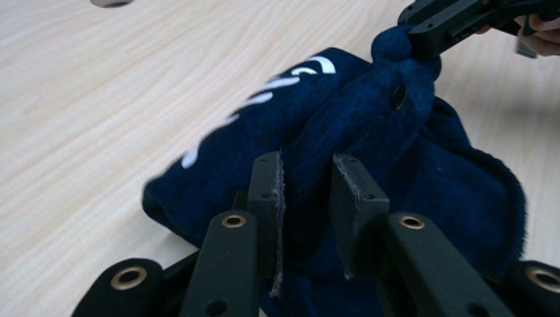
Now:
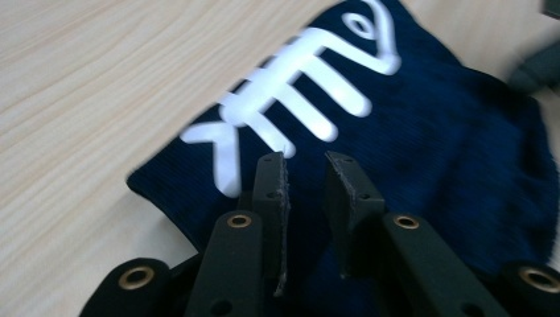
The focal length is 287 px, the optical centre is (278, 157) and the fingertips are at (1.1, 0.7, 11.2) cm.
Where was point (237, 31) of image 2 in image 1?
[246, 76]
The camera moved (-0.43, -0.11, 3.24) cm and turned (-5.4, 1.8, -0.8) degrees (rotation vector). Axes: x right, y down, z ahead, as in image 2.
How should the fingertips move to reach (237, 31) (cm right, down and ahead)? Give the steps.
Match in image 1: (246, 76)
Lens distortion: small
Corrected for the turn = (246, 76) rotated by (5.4, -1.8, 0.8) degrees = (237, 45)
Disparity in y = 45 − 31 = 14 px
Pixels from centre = 45 − 157 = -112 px
Depth = (focal length × move down − pixels from centre × move ahead) / disparity = (287 × (-0.11) − (-112) × 3.24) / 14 = (-31.57 − (-362.88)) / 14 = 331.31 / 14 = 23.7 cm
Right of the camera = (x − centre x) × depth / focal length = (237 − 278) × 23.7 / 287 = -3.4 cm
Down from the camera = (y − centre y) × depth / focal length = (31 − 157) × 23.7 / 287 = -10.4 cm
From the fingertips = (right, down, depth) − fingertips = (-3.4, -10.4, 23.7) − (1.1, 0.7, 11.2) = (-4.5, -11.1, 12.5) cm
Between the fingers? no
